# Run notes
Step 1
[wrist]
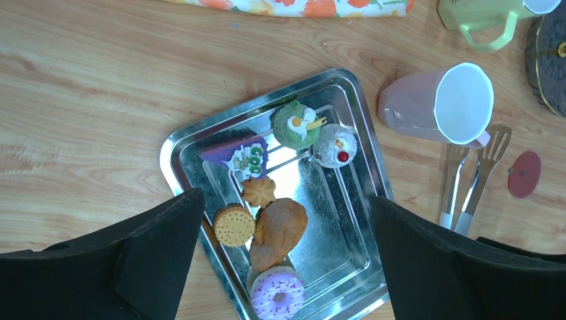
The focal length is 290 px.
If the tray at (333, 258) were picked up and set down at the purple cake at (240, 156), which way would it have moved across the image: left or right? Left
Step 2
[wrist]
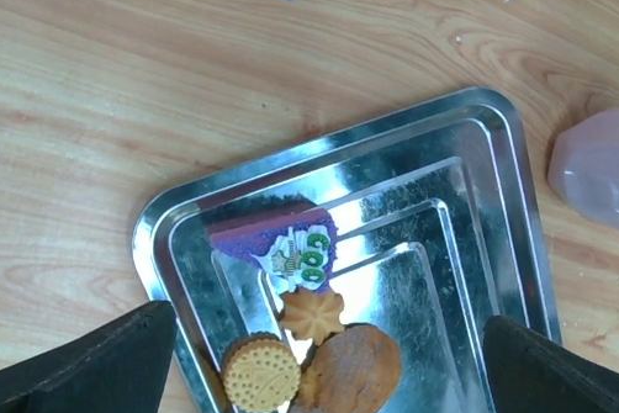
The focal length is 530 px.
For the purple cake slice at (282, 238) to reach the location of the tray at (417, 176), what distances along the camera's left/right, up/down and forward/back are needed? 82 mm to the right, 42 mm up, 55 mm forward
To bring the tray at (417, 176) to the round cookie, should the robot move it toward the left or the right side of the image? Left
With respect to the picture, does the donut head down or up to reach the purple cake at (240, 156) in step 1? Up
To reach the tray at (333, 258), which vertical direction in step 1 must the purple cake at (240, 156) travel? Down
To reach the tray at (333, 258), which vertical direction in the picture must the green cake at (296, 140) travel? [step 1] Down
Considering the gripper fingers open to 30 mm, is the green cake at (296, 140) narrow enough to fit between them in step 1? No
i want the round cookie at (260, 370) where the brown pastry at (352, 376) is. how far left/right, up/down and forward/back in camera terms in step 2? 57 mm to the right, 5 mm down, 6 mm forward
